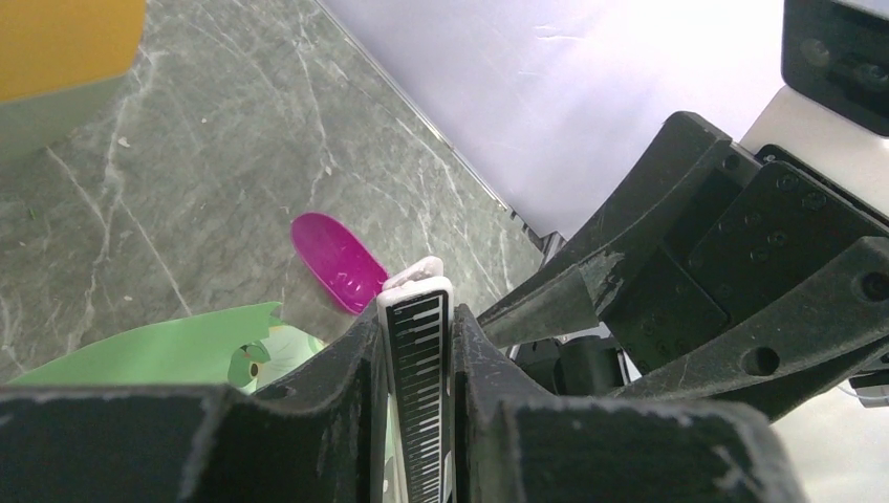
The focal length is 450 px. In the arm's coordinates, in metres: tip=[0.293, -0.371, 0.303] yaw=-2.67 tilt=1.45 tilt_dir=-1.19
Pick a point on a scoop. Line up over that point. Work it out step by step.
Scoop: pixel (344, 266)
Going straight down, the gripper lands at: (205, 425)
Offset right in the image ≈ 0.080 m
Offset up in the image ≈ 0.153 m
Image right, in the arm's axes = (cos(yaw), sin(yaw)) = (cos(-2.67), sin(-2.67)) = (-0.891, -0.454)
Image up, in the arm's axes = (-sin(yaw), cos(yaw)) = (0.454, -0.891)
Move = offset right × image right + offset up × image up = 0.080 × (-0.891, -0.454) + 0.153 × (0.454, -0.891) = (-0.002, -0.173) m
Goal = tip + move = (0.293, -0.371) + (-0.002, -0.173) = (0.291, -0.544) m
Distance to move = √((-0.002)² + (-0.173)²) = 0.173 m
Lined up before the move (within 0.02 m)? 0.173 ≥ 0.02, so no
